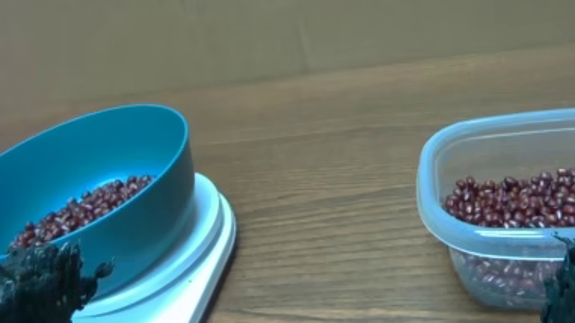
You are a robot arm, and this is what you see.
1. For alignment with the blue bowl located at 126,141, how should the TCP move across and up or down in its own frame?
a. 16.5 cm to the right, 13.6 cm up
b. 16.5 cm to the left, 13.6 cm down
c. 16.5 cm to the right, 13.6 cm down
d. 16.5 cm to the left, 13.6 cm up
b. 16.5 cm to the left, 13.6 cm down
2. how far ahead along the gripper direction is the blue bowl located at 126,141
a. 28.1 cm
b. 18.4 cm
a. 28.1 cm
